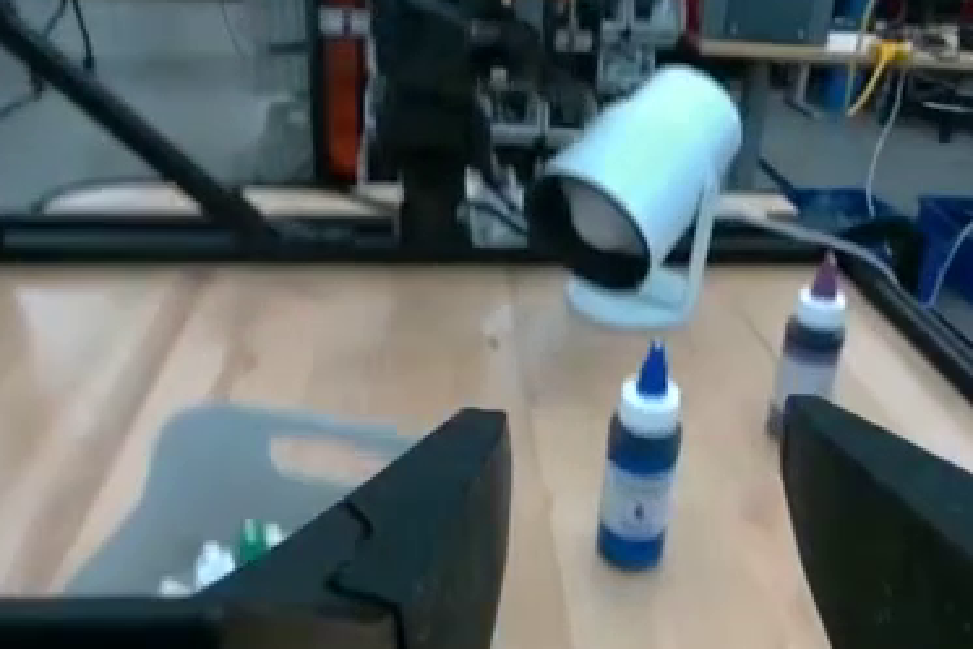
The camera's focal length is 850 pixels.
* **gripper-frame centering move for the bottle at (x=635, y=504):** Right 0.019 m; down 0.172 m.
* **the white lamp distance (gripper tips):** 0.424 m.
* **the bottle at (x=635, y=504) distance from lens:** 0.381 m.
